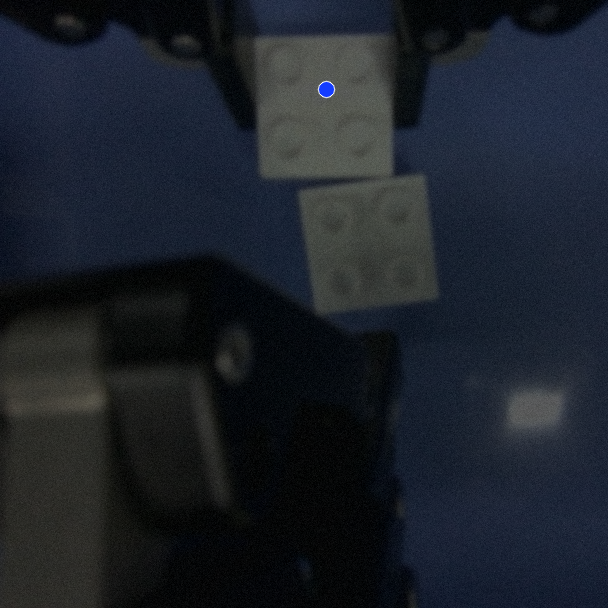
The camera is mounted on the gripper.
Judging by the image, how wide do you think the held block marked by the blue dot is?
3.2 centimeters.
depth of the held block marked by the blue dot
13.7 centimeters.
